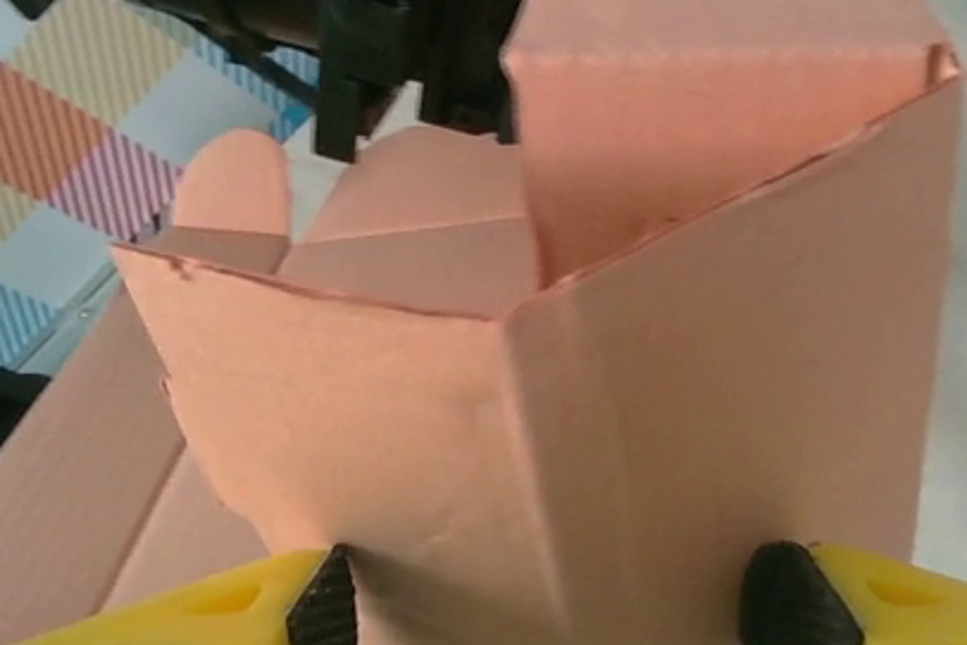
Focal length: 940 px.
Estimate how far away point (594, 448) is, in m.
0.07
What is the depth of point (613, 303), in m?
0.07
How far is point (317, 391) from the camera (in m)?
0.08
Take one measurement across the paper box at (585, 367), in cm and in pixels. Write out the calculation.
Real size ≈ 8.0 cm
Edge pixels: (268, 545), (954, 162)
Apparent size = √((954 - 268)² + (545 - 162)²) = 786 px
